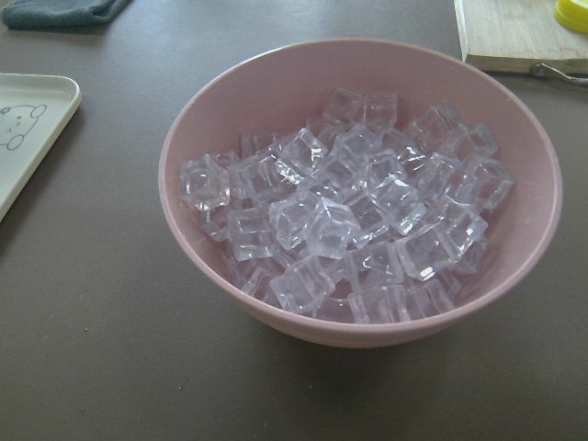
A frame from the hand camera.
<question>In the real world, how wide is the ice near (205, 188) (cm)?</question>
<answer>2.8cm wide.</answer>
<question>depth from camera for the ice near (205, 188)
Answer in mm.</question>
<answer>Roughly 241mm from the viewpoint.</answer>
